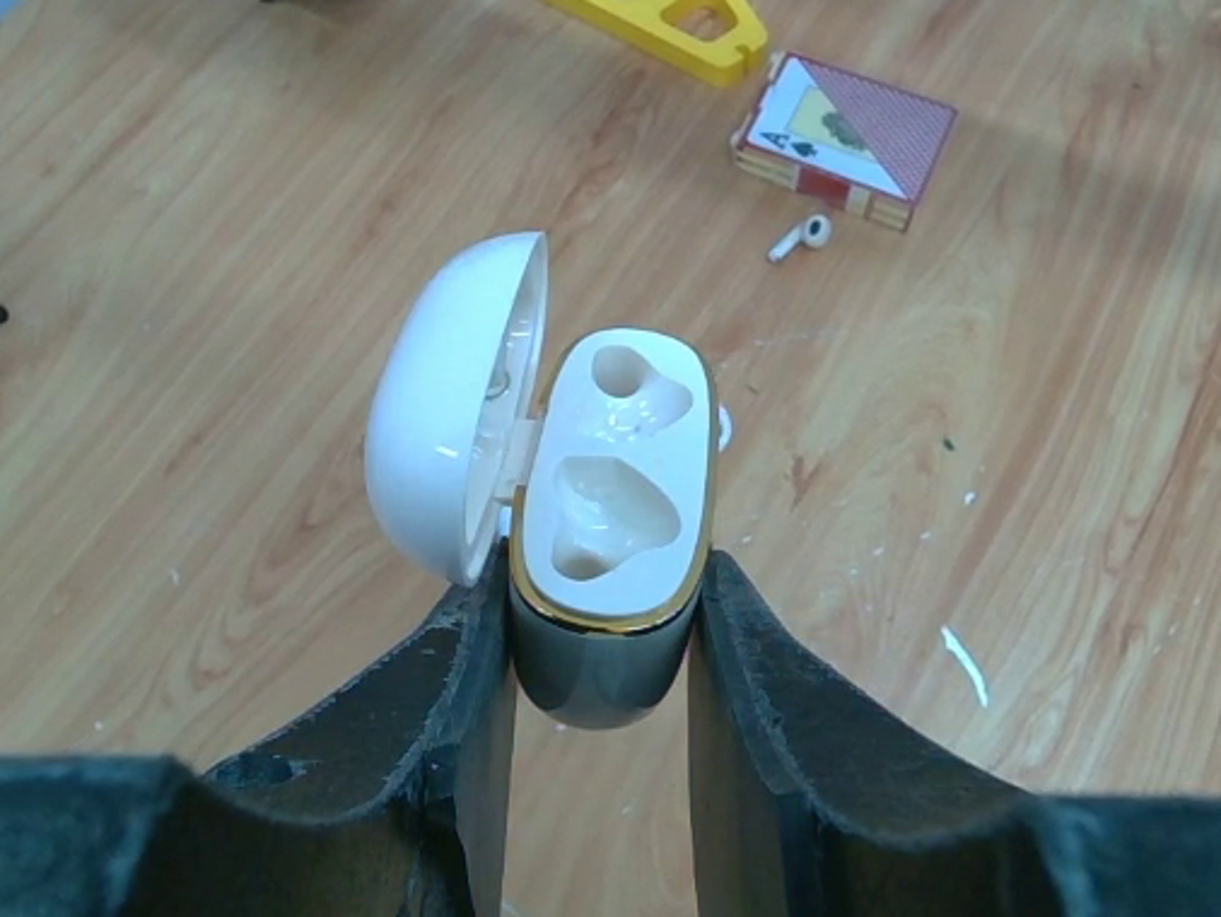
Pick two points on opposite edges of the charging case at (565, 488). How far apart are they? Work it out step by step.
Physical span ≈ 4.1 cm
Edge pixels: (391, 355), (696, 588)
Span in pixels = √((696 - 391)² + (588 - 355)²) = 384 px
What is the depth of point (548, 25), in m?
0.56
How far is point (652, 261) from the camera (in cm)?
49.5
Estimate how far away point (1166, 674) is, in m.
0.41
